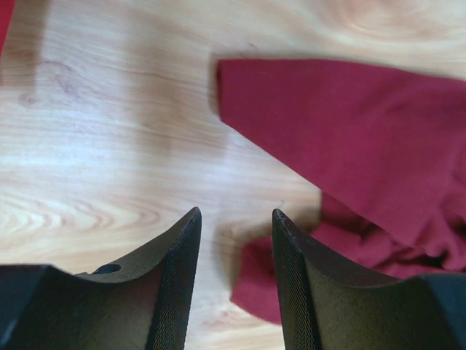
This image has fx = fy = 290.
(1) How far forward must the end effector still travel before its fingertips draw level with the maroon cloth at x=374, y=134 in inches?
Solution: 3.0 inches
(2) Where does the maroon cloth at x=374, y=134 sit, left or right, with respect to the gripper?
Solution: right
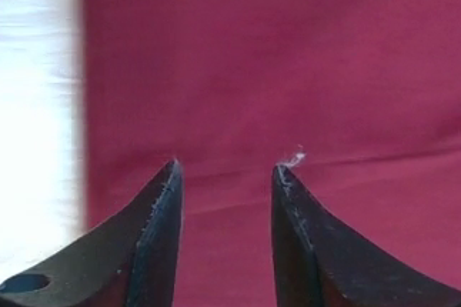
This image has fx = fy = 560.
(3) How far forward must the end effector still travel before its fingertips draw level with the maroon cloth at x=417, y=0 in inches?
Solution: 3.5 inches
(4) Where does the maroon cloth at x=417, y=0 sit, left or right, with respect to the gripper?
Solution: right
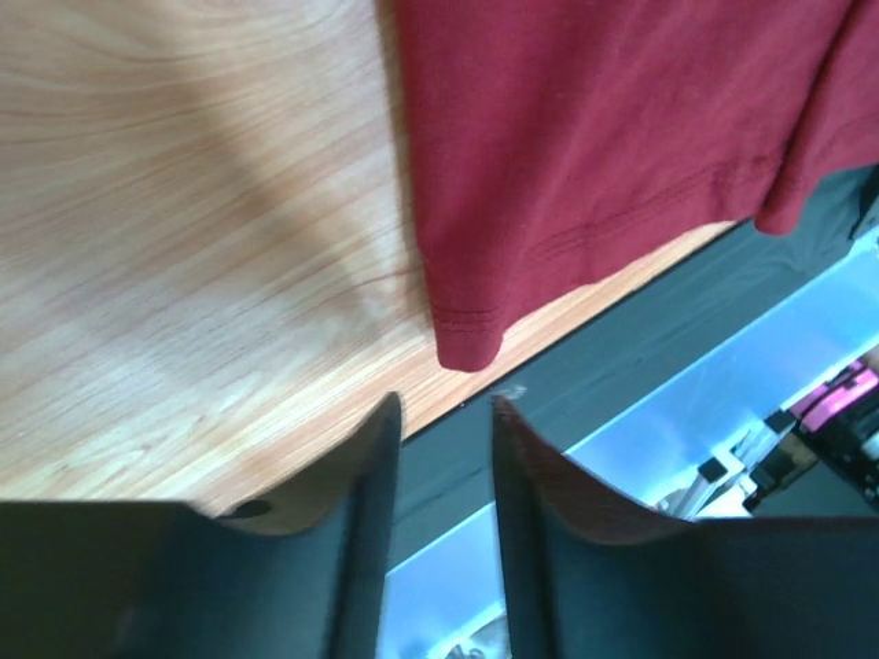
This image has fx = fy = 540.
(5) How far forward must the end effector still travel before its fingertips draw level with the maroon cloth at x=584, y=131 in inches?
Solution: 1.6 inches
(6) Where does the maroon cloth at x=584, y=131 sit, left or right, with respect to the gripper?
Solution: right
